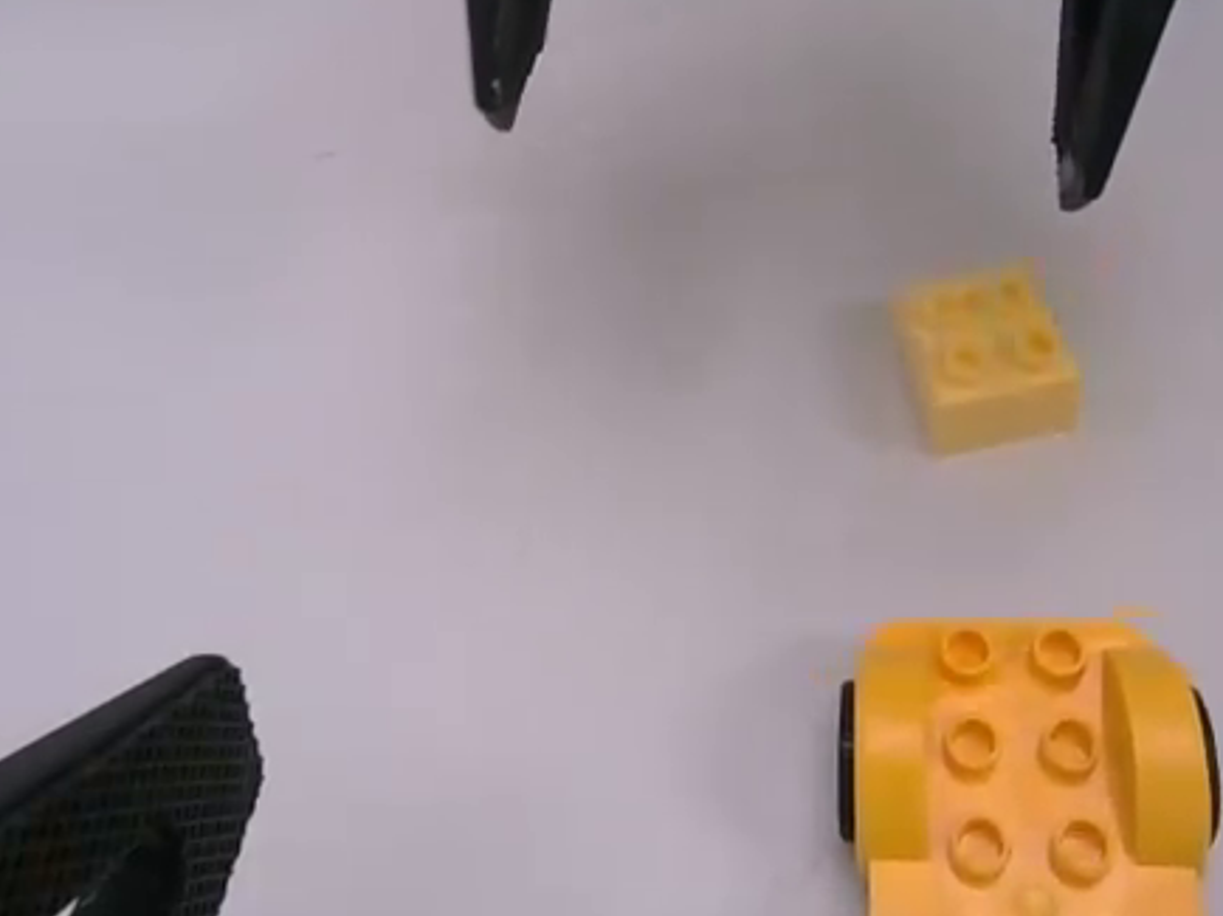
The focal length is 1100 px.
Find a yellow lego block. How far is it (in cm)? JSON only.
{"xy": [993, 373], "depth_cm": 23.8}
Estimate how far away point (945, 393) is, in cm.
23.6
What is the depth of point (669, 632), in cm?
22.5
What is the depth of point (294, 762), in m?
0.21
